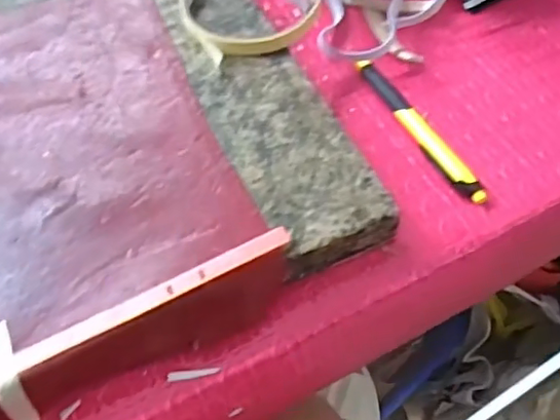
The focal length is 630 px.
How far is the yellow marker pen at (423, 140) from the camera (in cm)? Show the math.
Edge pixels: (358, 61), (484, 203)
Actual size across the line of sight ≈ 11.0 cm
Apparent size = √((484 - 358)² + (203 - 61)²) = 190 px
Depth = focal length × actual size / apparent size = 630 × 11.0 / 190 = 36.5 cm
